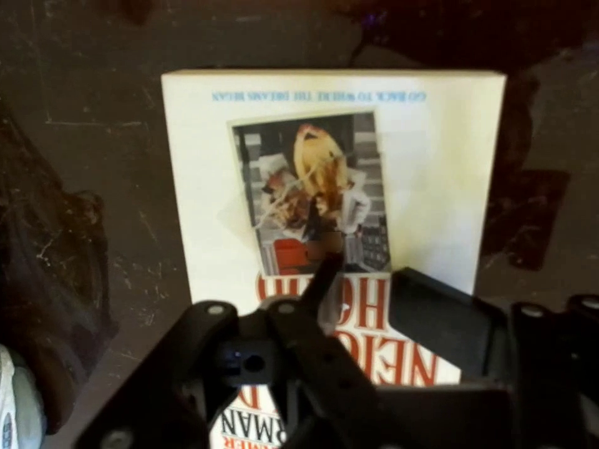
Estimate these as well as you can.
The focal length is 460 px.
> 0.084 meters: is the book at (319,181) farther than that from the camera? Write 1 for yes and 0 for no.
1
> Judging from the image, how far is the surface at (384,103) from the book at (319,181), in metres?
0.030 meters
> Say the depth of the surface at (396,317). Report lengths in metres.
0.161 meters
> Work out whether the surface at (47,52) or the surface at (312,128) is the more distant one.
the surface at (47,52)
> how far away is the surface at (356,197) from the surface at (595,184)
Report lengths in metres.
0.077 meters
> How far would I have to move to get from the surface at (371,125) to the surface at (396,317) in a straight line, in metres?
0.068 meters
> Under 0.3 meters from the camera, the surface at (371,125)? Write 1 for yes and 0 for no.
1
